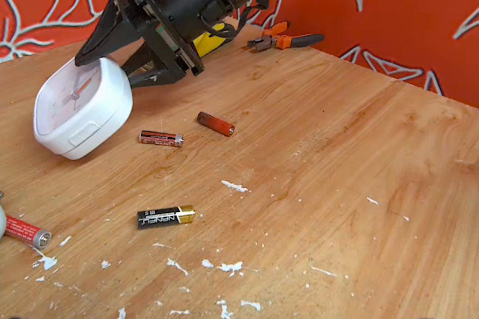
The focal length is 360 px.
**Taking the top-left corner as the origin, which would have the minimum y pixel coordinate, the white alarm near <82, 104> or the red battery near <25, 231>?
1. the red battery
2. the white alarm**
2

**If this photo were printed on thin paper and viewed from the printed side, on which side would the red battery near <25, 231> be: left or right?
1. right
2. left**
2

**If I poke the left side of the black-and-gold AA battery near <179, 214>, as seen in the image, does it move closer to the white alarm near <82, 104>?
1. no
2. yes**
1

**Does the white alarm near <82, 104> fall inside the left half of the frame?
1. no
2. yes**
2

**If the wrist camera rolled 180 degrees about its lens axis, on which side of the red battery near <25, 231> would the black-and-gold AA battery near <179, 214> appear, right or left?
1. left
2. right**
1

